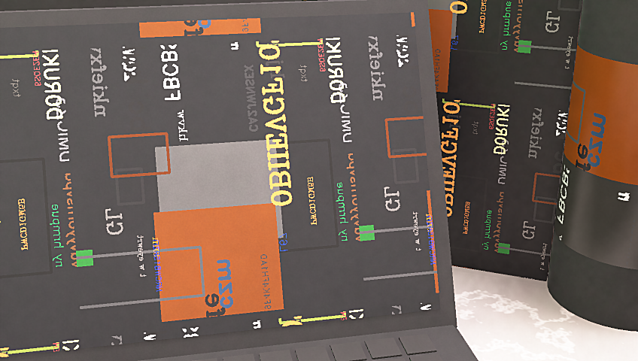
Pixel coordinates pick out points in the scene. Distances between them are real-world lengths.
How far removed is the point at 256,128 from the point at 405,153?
0.084 m

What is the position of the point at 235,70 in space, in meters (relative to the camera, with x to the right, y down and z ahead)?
(-0.045, -0.059, 0.438)

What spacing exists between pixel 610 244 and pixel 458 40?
14.7 centimetres

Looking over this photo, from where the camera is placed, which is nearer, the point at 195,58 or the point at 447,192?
the point at 195,58

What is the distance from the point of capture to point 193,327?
42.6 centimetres

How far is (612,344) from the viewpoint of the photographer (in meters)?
0.457

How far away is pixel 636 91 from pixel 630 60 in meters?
0.016

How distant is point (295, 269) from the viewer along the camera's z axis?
438 millimetres

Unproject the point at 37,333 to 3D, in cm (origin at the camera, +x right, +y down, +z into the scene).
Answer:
(-14.2, 7.7, 41.2)

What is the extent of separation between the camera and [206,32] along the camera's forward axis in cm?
43.6

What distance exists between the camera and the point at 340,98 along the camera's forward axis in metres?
0.448

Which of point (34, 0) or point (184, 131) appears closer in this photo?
point (184, 131)

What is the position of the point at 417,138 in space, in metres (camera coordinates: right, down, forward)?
(0.055, -0.024, 0.454)

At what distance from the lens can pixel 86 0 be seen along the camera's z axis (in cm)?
94.7

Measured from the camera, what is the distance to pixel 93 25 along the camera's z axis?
425 mm

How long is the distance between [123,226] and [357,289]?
12.9 cm

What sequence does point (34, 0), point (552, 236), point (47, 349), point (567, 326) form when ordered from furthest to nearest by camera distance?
point (34, 0) → point (552, 236) → point (567, 326) → point (47, 349)

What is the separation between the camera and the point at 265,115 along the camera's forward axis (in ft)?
1.442

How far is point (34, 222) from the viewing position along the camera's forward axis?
0.414 meters

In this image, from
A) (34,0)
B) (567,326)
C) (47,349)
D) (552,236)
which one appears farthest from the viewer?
(34,0)

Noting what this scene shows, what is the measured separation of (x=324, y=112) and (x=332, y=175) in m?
0.035

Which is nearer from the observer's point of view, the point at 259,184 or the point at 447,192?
the point at 259,184

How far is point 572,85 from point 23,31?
30.1cm
